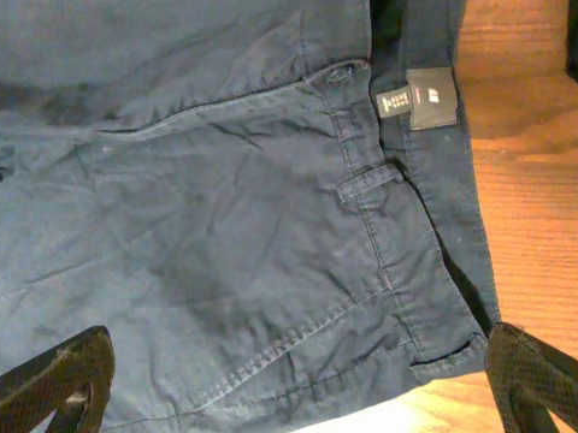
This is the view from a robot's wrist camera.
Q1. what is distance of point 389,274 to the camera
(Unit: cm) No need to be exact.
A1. It's about 26 cm away.

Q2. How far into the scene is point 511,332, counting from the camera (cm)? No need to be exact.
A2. Maybe 8 cm.

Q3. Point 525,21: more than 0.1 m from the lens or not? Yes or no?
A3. Yes.

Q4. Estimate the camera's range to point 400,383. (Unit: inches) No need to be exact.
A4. About 10 in from the camera.

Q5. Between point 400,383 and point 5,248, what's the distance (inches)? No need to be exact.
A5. Around 13 in.

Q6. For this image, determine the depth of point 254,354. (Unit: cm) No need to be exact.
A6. Close to 28 cm.

